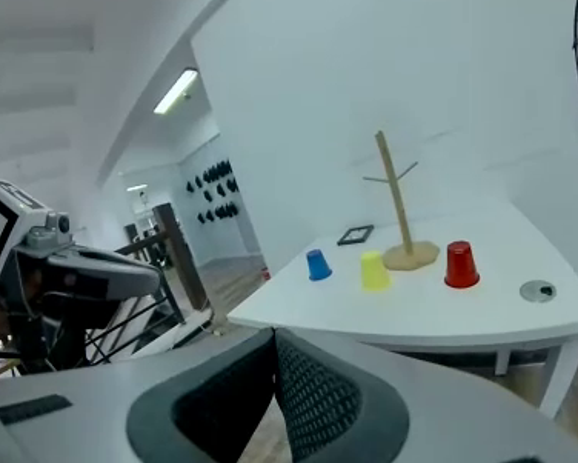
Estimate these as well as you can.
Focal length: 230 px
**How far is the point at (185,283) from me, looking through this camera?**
218.4 cm

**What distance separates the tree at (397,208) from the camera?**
57.7 cm

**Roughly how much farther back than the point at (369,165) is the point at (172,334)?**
114.4 cm

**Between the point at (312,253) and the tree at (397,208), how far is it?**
27.0 cm

